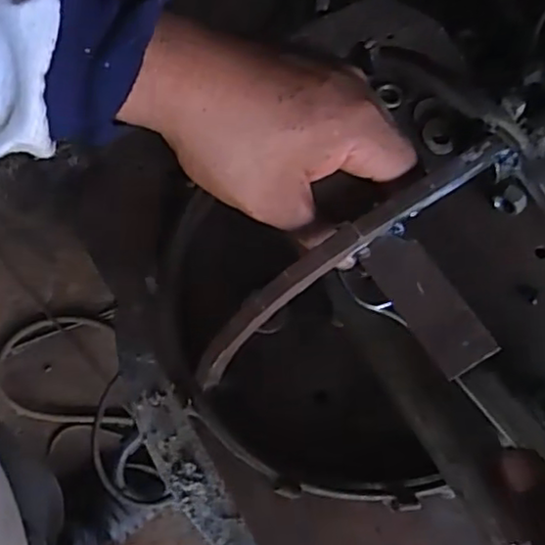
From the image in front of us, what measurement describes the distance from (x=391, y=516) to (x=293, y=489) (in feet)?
0.188

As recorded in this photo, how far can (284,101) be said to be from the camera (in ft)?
0.913

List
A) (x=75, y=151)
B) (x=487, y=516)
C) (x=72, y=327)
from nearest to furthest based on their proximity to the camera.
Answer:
(x=487, y=516) < (x=75, y=151) < (x=72, y=327)

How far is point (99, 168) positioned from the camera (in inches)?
16.17

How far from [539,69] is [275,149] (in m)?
0.291

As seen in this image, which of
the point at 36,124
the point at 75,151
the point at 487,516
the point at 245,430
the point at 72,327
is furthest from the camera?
the point at 72,327

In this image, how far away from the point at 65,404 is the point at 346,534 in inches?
36.81

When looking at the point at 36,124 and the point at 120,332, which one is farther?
the point at 120,332

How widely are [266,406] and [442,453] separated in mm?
96

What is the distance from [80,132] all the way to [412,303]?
0.528 ft

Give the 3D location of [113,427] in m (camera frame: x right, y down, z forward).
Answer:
(-0.278, 0.269, 1.181)

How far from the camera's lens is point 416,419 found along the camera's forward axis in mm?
328

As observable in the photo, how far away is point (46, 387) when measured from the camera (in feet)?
3.953

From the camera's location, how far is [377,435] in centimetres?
36.6

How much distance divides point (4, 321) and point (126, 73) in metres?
1.098

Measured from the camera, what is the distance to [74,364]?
1.222 m

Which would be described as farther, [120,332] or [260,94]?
[120,332]

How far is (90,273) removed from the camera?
126.4 cm

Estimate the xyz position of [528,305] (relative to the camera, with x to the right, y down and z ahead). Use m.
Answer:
(0.154, 0.020, 0.407)

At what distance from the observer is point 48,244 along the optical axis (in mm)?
1294

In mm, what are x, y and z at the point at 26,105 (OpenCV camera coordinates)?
(-90, -61, 250)

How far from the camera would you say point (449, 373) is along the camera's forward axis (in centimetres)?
28.8

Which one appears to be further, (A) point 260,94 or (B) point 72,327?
(B) point 72,327
